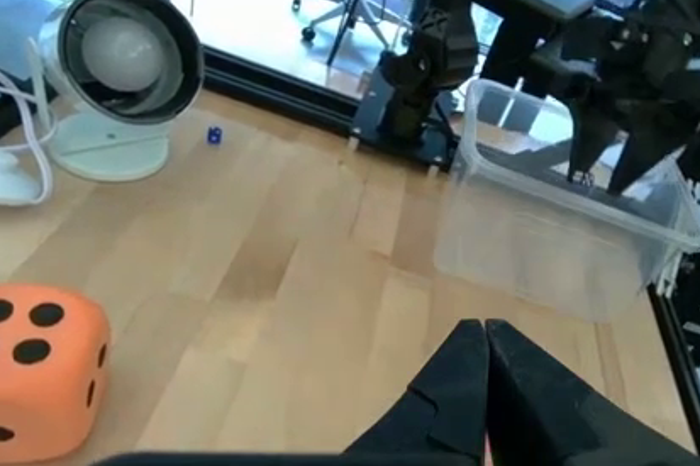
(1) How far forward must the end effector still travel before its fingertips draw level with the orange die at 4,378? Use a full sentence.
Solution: The approach depth from the fingertips to the orange die at 4,378 is about 14.7 cm.
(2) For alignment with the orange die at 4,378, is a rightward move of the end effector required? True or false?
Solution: false
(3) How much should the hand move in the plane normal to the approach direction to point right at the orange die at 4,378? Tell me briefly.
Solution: The gripper should go 23.3 cm left and 10.6 cm down.
